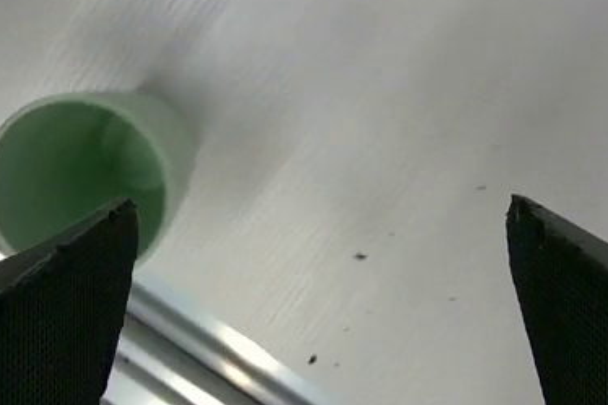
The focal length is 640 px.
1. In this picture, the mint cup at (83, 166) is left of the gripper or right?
Pretty sure it's left.
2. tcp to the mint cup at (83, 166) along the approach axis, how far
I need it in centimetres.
11.0 cm more.
